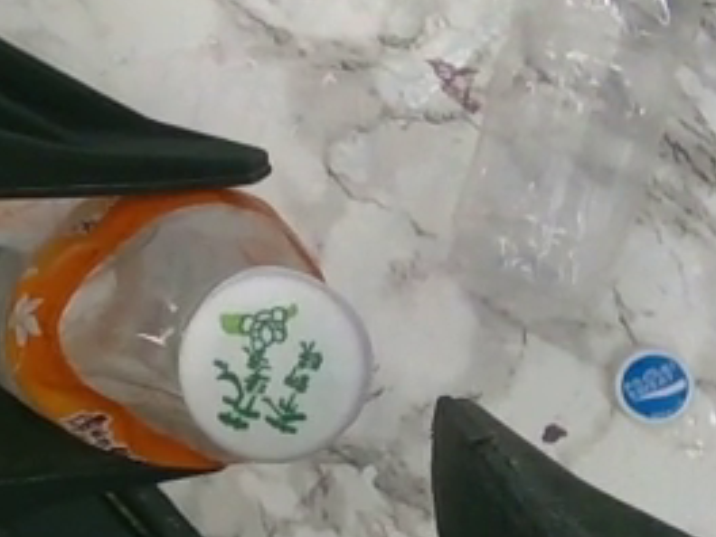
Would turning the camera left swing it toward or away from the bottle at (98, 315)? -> toward
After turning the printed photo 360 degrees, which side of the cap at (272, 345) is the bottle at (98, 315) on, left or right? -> left
